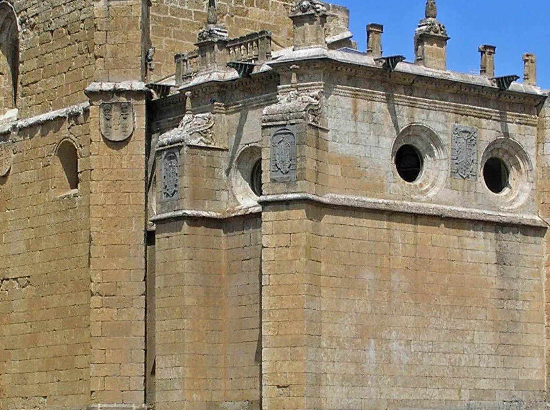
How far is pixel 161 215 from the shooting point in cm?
3467

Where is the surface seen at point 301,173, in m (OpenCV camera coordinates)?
(0.50, -0.60, 32.00)

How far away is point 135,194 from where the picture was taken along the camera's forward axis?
119 feet

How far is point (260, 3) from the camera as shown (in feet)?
130

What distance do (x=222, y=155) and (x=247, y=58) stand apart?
211 cm

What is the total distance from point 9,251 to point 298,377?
1058cm

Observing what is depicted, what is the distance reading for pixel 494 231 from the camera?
35128mm

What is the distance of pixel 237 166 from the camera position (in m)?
34.8

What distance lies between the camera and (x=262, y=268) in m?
32.5

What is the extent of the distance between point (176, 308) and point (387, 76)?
20.7 feet

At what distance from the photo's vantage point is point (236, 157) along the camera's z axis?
34766 millimetres

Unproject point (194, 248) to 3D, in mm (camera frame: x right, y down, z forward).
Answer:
(-1633, 873, 34212)

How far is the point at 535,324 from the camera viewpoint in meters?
35.5

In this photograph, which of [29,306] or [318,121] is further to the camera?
[29,306]

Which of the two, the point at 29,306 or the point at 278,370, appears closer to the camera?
the point at 278,370

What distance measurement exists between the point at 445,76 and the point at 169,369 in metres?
8.19

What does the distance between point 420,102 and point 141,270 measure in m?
6.98

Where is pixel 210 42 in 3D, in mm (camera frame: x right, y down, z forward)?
(-1370, -3423, 35547)

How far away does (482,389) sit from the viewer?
34.4m

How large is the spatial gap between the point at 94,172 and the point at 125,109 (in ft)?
4.98
